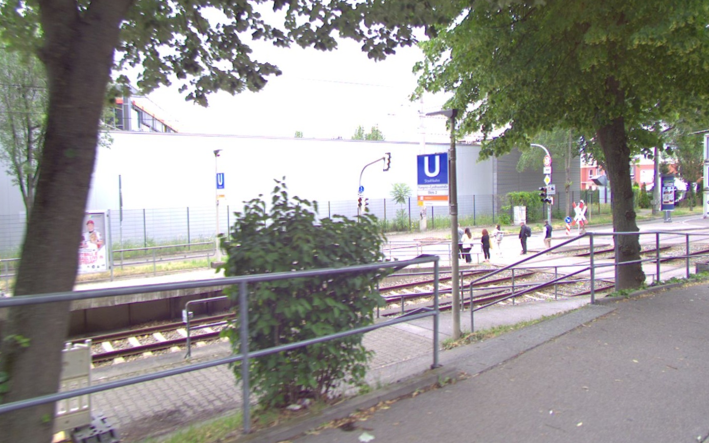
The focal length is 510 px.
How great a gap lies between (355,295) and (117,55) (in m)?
14.8

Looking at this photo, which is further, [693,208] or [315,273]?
[693,208]

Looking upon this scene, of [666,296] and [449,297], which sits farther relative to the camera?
[449,297]

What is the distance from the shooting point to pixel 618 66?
7.76 m

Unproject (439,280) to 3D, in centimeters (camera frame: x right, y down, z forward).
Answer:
(321, 214, 1994)

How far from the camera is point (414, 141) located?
43661 millimetres

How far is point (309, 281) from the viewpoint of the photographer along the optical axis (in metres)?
17.8

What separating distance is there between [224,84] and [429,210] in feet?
128

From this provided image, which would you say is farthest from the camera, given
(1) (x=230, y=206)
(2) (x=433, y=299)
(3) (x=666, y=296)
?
(1) (x=230, y=206)

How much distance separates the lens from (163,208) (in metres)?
30.8

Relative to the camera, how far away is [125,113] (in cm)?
4153

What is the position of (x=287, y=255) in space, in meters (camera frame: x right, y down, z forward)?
(-0.48, 0.23, 3.58)

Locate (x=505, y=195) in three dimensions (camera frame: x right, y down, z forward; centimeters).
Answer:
(1310, -226, 4583)

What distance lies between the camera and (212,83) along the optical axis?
6.63 m

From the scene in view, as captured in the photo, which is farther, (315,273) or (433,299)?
(315,273)

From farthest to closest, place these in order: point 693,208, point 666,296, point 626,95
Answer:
point 693,208, point 626,95, point 666,296

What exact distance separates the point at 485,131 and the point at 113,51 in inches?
309

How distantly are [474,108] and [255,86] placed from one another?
350cm

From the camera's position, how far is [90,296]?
1300cm

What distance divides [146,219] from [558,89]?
27577mm

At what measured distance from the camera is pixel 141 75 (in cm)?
610

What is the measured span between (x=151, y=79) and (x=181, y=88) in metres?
0.42

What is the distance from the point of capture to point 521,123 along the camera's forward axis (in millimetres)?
8816
